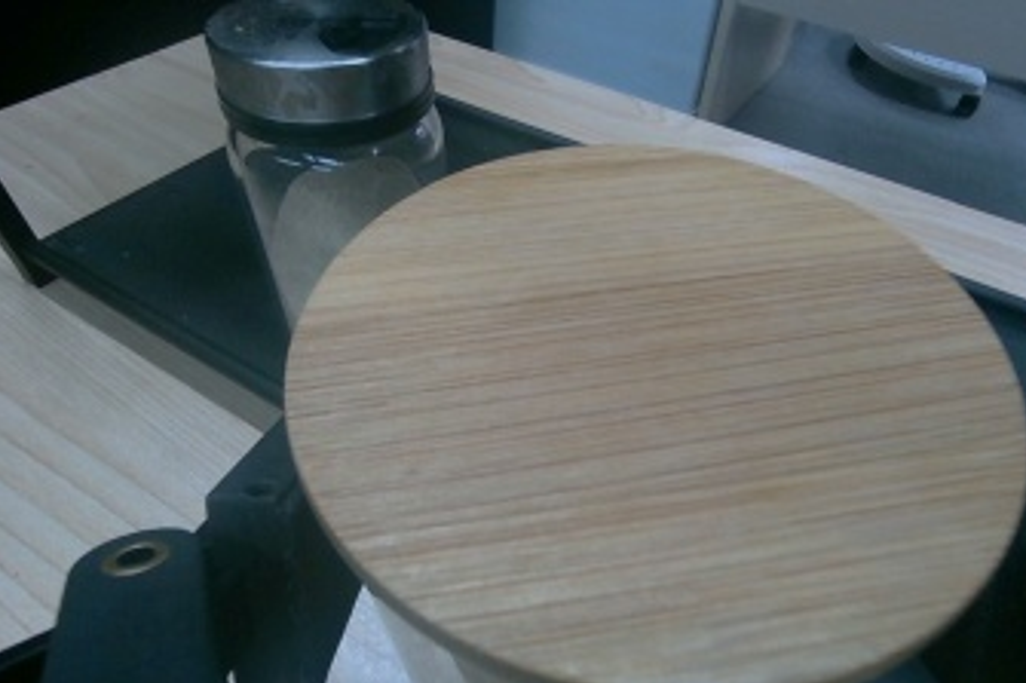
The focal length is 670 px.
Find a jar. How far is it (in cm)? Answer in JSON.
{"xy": [323, 68], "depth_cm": 14.3}
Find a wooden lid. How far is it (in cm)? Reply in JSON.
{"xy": [660, 430], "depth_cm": 6.8}
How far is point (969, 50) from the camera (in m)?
1.206
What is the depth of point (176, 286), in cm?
23.8
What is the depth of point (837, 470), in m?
0.065
